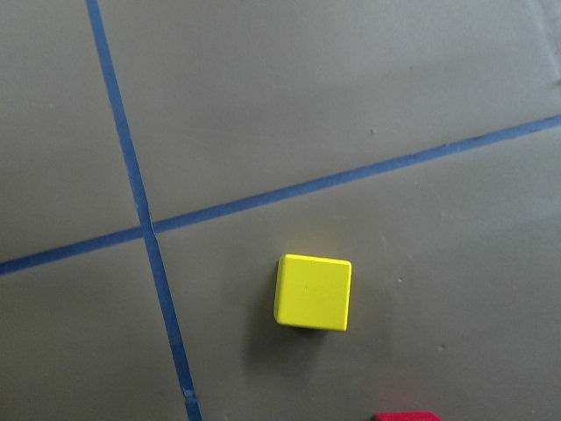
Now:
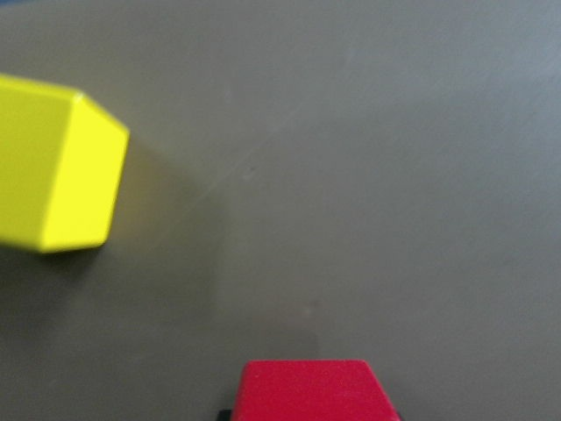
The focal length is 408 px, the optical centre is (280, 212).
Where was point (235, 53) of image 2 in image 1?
[387, 217]
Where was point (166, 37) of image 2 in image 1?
[353, 211]
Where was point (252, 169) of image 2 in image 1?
[402, 277]
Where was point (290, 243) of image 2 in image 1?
[425, 314]
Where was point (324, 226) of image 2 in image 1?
[442, 304]
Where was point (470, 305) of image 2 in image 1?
[521, 340]
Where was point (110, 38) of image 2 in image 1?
[325, 214]
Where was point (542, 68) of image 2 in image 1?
[543, 211]
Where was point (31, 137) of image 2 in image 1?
[335, 281]
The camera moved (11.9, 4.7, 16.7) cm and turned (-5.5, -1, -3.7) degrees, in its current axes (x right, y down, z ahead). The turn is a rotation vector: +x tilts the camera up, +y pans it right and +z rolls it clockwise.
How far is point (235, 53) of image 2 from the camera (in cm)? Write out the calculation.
In image 1: (387, 217)
Lens distortion: small
With the camera's turn undone = (387, 217) rotated by (5.5, 1, 3.7) degrees = (396, 185)
Disparity in x = 396 − 235 = 161 px
Pixels from centre = 396 − 280 = 116 px
Depth = (focal length × move right − pixels from centre × move ahead) ÷ disparity = (408 × 11.9 − 116 × 16.7) ÷ 161 = (4855.2 − 1937.2) ÷ 161 = 2918 ÷ 161 = 18.1 cm
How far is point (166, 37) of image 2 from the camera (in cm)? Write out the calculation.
In image 1: (353, 211)
Lens distortion: small
With the camera's turn undone = (353, 211) rotated by (5.5, 1, 3.7) degrees = (362, 177)
Disparity in x = 362 − 166 = 196 px
Pixels from centre = 362 − 280 = 82 px
Depth = (focal length × move right − pixels from centre × move ahead) ÷ disparity = (408 × 11.9 − 82 × 16.7) ÷ 196 = (4855.2 − 1369.4) ÷ 196 = 3485.8 ÷ 196 = 17.8 cm
